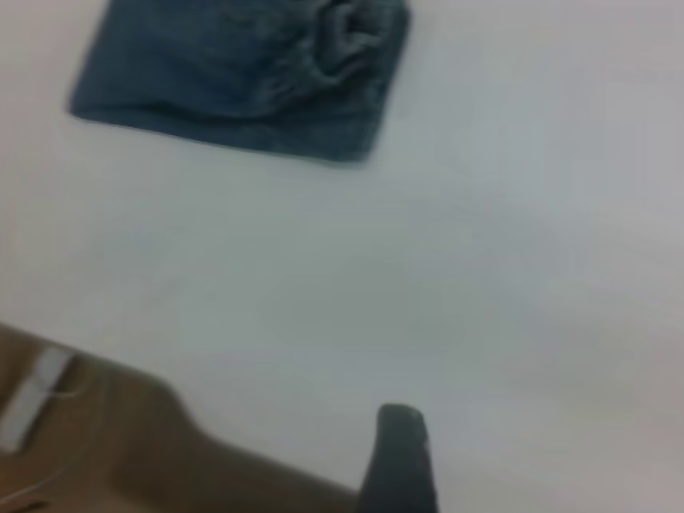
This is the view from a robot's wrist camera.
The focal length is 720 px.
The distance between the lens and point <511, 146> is 60.3 centimetres.
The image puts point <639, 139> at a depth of 58.8 centimetres.
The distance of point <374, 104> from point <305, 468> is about 31.4 centimetres.
